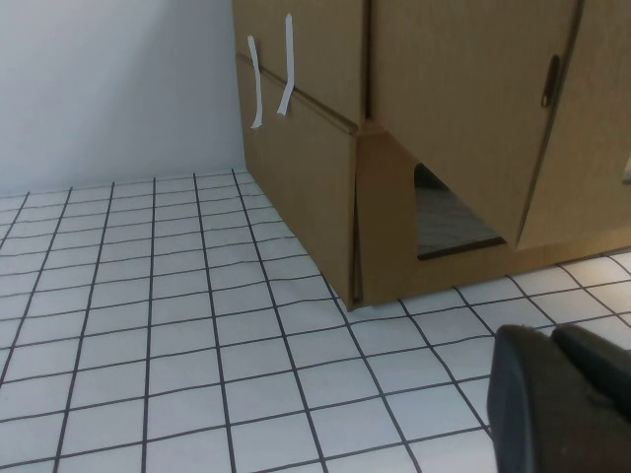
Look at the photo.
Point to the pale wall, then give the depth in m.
<117, 89>, 0.673 m
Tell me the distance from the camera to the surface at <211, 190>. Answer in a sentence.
The surface at <211, 190> lies at roughly 0.691 m from the camera.
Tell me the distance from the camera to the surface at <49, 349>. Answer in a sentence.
By my estimate, the surface at <49, 349> is 0.429 m from the camera.
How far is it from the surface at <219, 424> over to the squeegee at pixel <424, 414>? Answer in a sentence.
No squeegee in view, so I can't say.
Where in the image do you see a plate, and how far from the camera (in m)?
There isn't a plate in this view.
